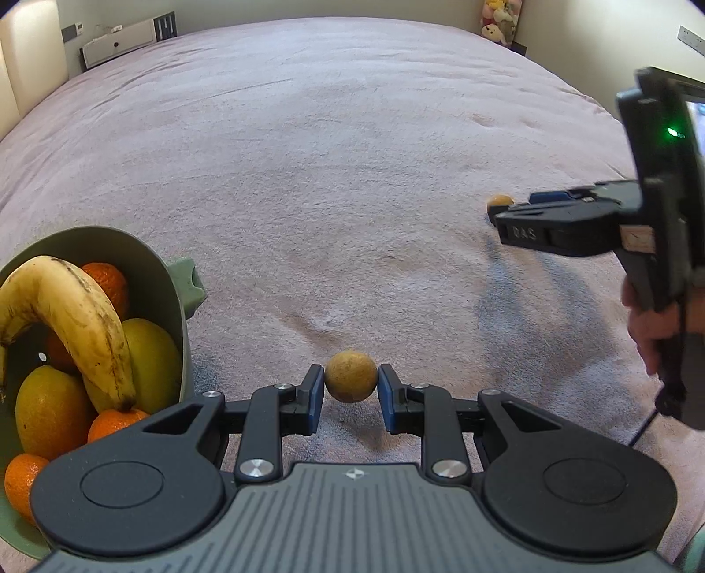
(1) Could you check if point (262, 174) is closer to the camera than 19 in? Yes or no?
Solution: yes
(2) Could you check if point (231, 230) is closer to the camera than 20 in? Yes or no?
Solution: yes
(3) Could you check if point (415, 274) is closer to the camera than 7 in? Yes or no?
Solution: no
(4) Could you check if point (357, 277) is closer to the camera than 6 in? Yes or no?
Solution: no
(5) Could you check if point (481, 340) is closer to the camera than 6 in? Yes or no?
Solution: no
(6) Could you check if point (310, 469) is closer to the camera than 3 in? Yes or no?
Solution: yes
